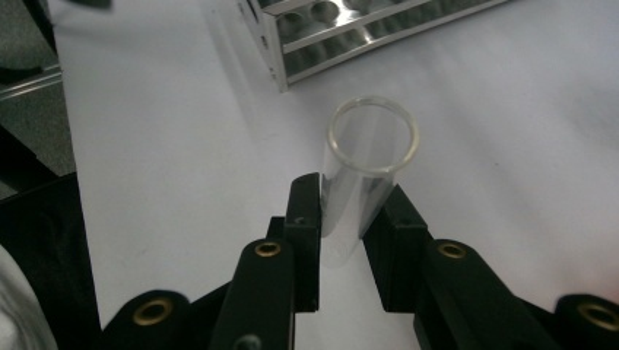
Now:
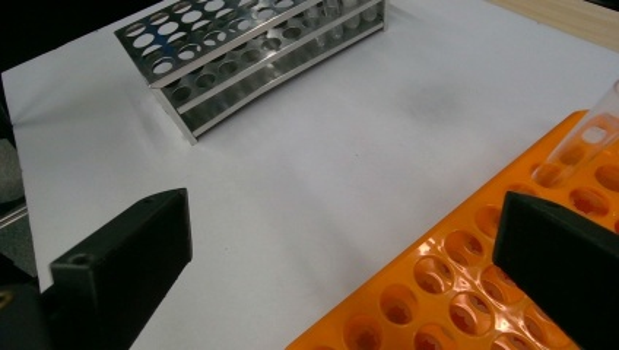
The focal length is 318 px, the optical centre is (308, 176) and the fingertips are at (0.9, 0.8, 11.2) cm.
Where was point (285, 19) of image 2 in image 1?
out of view
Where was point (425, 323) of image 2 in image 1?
out of view
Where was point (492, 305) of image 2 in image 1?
out of view
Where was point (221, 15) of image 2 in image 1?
out of view
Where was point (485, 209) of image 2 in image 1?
out of view
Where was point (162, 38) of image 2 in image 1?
out of view
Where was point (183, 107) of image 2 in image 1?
[291, 44]
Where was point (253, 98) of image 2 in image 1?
[374, 47]
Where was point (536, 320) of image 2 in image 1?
out of view
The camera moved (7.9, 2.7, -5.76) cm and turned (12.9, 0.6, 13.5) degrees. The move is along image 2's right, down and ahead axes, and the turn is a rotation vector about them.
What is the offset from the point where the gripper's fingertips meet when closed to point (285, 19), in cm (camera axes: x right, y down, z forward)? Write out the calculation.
In image 1: out of view, so can't triangulate
Depth by eye ≈ 26.9 cm
Right of the camera = (x - centre x) · depth / focal length = (285 - 308) · 26.9 / 318 = -1.9 cm
Down from the camera = (y - centre y) · depth / focal length = (19 - 176) · 26.9 / 318 = -13.3 cm
Offset = (right, down, depth) - fingertips = (-1.9, -13.3, 26.9) - (0.9, 0.8, 11.2) = (-2.8, -14.1, 15.7) cm
Between the fingers? no
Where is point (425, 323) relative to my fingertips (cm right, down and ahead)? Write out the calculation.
In image 1: out of view, so can't triangulate
Depth by eye ≈ 14.5 cm
Right of the camera = (x - centre x) · depth / focal length = (425 - 308) · 14.5 / 318 = 5.3 cm
Down from the camera = (y - centre y) · depth / focal length = (323 - 176) · 14.5 / 318 = 6.7 cm
Offset = (right, down, depth) - fingertips = (5.3, 6.7, 14.5) - (0.9, 0.8, 11.2) = (4.4, 5.9, 3.3) cm
Between the fingers? no
